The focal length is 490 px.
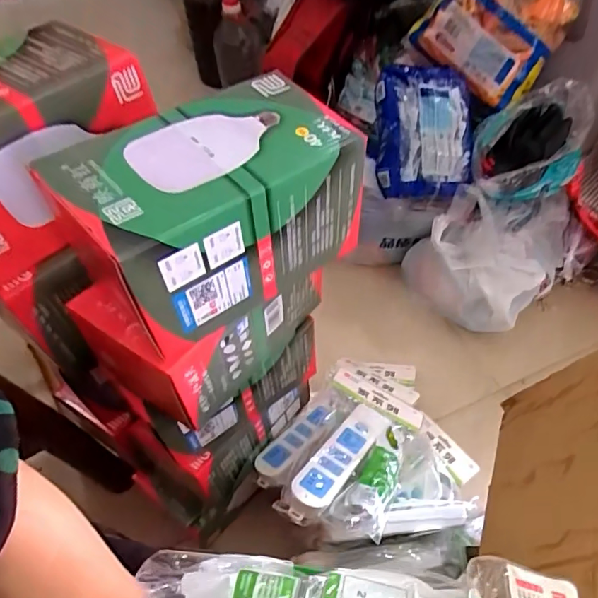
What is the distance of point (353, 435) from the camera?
25.93 inches

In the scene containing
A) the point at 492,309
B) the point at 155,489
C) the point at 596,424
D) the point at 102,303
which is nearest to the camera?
the point at 596,424

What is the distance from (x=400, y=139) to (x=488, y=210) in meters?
0.21

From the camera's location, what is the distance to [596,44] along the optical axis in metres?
0.98

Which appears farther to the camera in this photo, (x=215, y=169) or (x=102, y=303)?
(x=102, y=303)

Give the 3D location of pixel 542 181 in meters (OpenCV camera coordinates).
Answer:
(0.479, -0.228, 0.949)

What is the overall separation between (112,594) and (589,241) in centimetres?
105.2

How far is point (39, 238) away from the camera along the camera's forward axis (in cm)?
49.4

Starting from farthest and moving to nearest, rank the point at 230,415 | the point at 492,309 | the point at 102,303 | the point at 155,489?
the point at 492,309 → the point at 155,489 → the point at 230,415 → the point at 102,303

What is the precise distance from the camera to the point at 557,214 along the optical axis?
40.43 inches

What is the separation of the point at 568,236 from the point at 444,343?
0.36m

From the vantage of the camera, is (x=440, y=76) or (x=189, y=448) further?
(x=440, y=76)

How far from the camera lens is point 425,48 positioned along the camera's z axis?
1.03 m

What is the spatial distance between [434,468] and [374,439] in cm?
13.0

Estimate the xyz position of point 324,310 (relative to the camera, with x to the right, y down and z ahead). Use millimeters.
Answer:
(60, 31, 1098)

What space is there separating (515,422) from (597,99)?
34.33 inches

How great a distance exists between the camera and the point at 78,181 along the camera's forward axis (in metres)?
0.39

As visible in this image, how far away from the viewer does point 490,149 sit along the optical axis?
974 millimetres

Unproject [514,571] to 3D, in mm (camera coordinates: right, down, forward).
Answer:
(143, 181, 286)

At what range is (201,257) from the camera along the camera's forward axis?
38.2 centimetres

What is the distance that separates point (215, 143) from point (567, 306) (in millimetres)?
941

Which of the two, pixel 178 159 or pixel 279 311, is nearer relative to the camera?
pixel 178 159

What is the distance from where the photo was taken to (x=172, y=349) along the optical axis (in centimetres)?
42.0
